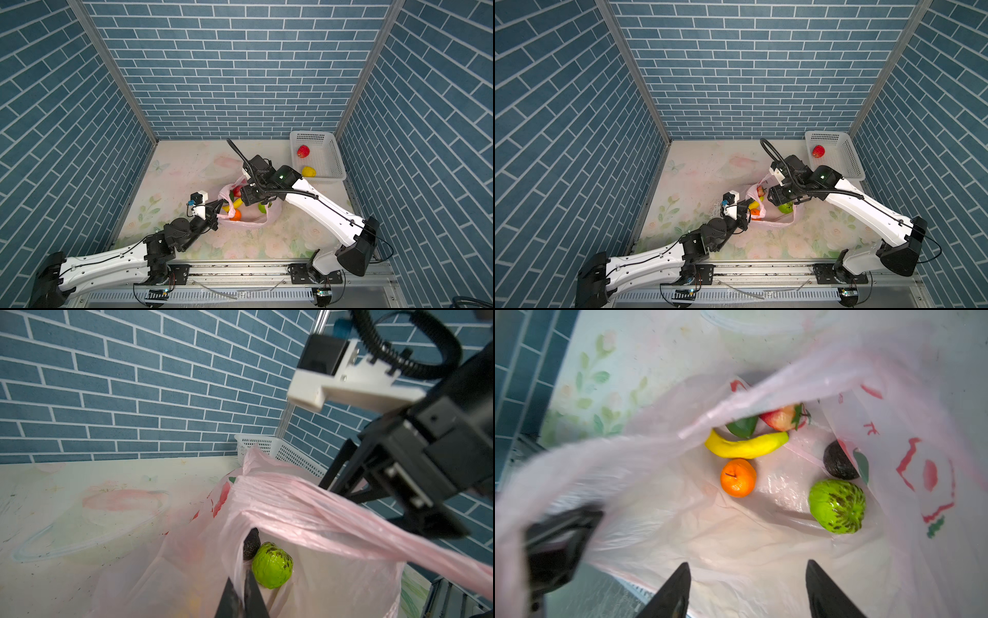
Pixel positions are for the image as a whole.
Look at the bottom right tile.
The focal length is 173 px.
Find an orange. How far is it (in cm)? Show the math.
Location: (737, 478)
Edges: (725, 465), (752, 491)
Span in pixels = sqrt((752 - 725)^2 + (491 - 465)^2) = 37 px
Actual span ≈ 6.0 cm
Distance = focal length * actual span / span in pixels = 173 * 6.0 / 37 = 28.1 cm
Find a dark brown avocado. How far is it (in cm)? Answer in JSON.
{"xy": [838, 464], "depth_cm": 25.4}
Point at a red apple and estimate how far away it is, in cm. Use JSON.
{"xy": [783, 418], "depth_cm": 26.7}
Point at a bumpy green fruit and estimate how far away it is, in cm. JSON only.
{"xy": [838, 505], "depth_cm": 22.7}
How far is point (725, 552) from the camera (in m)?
0.33
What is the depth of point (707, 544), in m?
0.34
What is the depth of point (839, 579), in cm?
28.7
